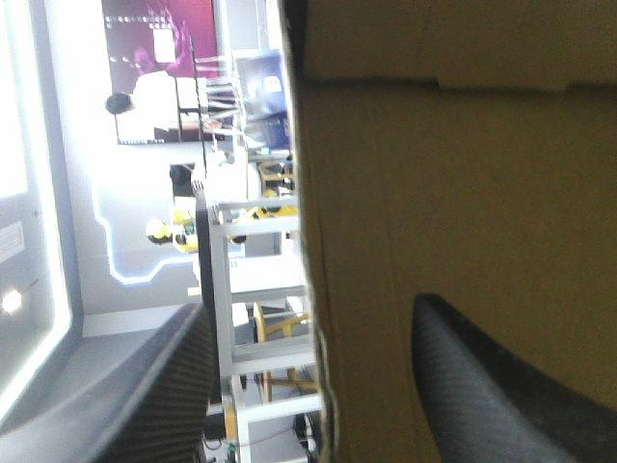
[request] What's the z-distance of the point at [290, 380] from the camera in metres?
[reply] approximately 3.54 m
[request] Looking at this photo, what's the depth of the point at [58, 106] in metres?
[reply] approximately 4.98 m
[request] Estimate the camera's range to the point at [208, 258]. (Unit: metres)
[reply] approximately 1.88 m
